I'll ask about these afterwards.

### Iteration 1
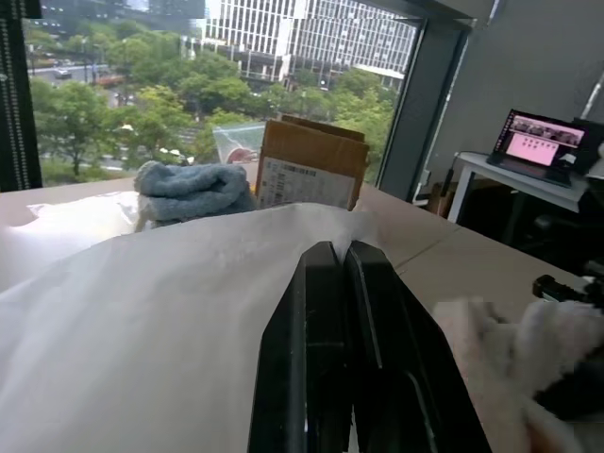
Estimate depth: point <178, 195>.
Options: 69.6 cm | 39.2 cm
39.2 cm

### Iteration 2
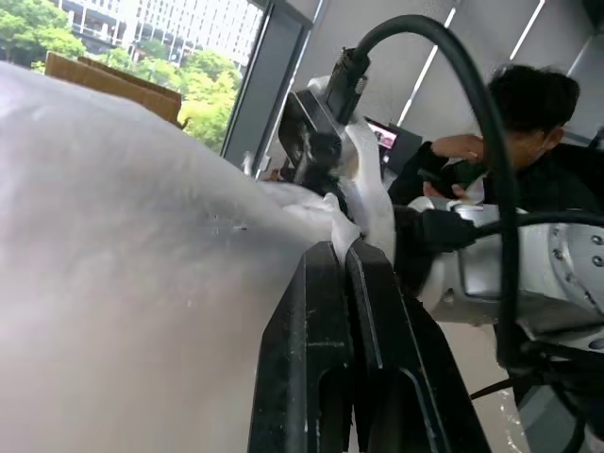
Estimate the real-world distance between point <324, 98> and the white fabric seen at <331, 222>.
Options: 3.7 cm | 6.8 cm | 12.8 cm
6.8 cm
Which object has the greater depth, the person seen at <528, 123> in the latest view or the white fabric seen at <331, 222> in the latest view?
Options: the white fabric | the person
the person
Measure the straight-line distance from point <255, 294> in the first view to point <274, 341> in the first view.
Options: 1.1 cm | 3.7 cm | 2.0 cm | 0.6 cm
3.7 cm
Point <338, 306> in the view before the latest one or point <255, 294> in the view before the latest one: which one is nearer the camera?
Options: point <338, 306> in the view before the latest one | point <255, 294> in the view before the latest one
point <338, 306> in the view before the latest one
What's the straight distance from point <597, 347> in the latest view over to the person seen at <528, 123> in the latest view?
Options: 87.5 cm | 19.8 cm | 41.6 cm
87.5 cm
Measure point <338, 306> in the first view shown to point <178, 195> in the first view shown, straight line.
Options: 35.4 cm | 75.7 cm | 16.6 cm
35.4 cm
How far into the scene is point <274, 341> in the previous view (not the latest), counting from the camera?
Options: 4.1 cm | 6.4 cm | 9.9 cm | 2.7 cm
6.4 cm
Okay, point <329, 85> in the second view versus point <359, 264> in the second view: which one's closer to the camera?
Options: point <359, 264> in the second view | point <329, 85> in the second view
point <359, 264> in the second view
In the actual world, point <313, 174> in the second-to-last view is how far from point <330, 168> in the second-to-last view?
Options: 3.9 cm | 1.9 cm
1.9 cm
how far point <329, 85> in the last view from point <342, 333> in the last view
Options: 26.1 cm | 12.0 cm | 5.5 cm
12.0 cm
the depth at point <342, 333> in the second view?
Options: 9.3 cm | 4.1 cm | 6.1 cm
6.1 cm
